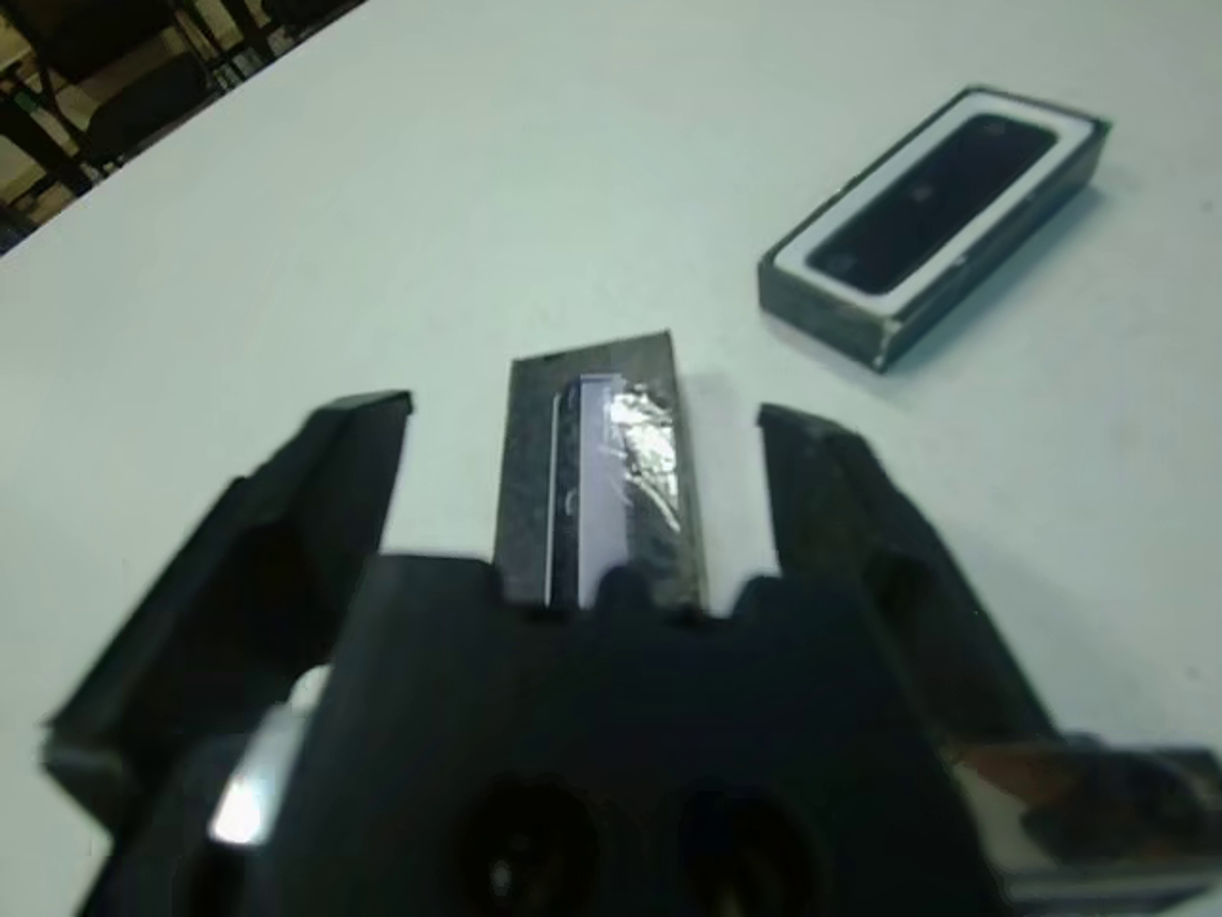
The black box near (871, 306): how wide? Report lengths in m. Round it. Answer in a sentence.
To fit around the black box near (871, 306), the fingers should spread 0.05 m.
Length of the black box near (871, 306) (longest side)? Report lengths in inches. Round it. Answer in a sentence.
The longest side of the black box near (871, 306) is approximately 4 in.
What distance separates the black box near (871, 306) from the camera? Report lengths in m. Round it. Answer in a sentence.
From the viewpoint of this photo, the black box near (871, 306) is 0.16 m away.
